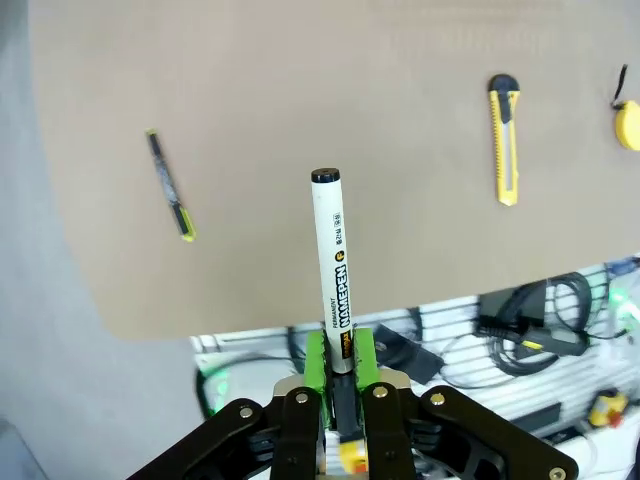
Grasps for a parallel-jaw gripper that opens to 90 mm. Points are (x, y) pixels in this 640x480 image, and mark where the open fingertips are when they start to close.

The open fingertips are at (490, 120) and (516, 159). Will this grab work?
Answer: No

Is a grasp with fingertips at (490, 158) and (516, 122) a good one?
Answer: No

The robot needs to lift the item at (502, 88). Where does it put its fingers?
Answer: [[484, 135], [522, 132]]

